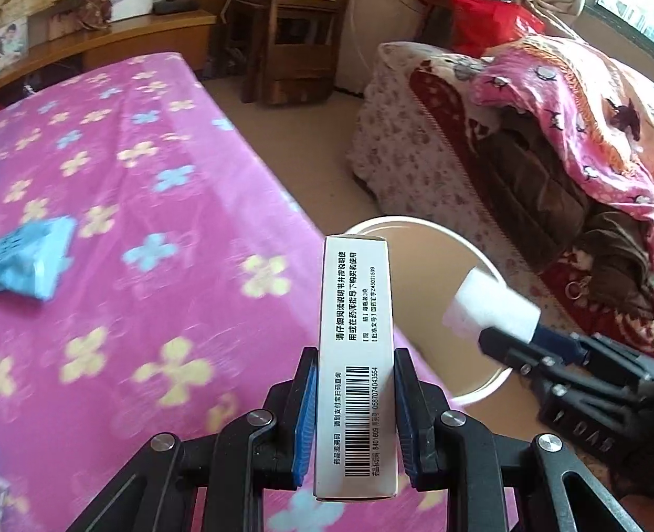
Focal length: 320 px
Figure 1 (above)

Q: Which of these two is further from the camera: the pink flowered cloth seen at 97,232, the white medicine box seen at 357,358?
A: the pink flowered cloth
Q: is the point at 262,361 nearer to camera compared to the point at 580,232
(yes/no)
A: yes
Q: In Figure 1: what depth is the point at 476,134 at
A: 60 centimetres
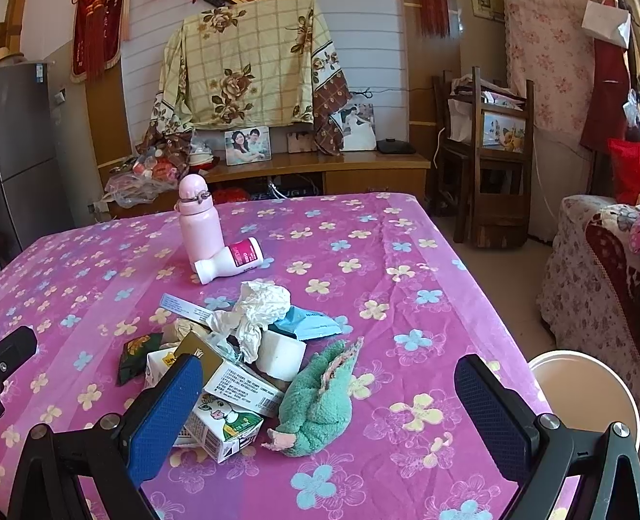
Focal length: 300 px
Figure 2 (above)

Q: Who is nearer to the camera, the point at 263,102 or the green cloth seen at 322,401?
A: the green cloth seen at 322,401
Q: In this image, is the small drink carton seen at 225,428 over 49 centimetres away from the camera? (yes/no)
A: no
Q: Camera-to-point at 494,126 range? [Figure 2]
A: 118 centimetres
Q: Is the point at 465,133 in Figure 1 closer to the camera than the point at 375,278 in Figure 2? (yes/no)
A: no
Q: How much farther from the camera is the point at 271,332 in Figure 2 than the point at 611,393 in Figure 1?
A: 20 centimetres
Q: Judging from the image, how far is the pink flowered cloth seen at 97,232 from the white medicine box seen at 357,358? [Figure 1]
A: 25 centimetres
